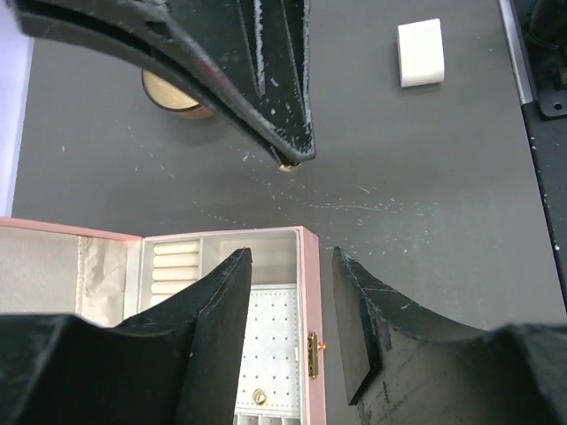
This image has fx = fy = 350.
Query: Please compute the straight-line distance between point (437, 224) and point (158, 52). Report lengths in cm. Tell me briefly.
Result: Approximately 31.5 cm.
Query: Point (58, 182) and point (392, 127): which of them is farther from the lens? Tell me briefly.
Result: Point (58, 182), it's more distant.
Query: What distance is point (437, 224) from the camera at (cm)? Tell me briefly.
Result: It's about 36.1 cm away.
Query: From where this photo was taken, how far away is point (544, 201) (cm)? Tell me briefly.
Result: Approximately 33.8 cm.
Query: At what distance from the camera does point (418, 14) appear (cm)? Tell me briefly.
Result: Depth: 41.5 cm.
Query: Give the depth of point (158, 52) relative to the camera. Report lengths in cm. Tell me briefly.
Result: Its depth is about 13.6 cm.
